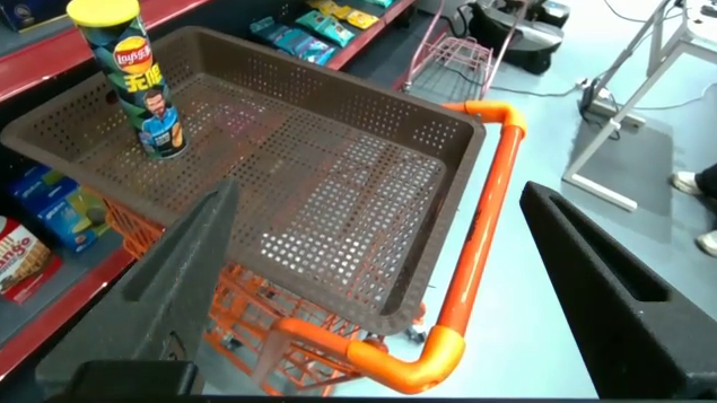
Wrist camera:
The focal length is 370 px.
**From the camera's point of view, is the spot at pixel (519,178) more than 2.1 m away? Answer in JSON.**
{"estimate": false}

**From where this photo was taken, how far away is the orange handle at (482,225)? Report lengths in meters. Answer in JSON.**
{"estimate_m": 0.37}

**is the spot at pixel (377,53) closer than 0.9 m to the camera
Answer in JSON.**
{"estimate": false}

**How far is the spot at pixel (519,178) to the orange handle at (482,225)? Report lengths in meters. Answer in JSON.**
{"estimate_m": 1.34}

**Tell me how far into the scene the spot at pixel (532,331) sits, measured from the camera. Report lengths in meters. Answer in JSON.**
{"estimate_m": 1.21}

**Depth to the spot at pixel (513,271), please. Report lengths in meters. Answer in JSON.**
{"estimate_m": 1.33}

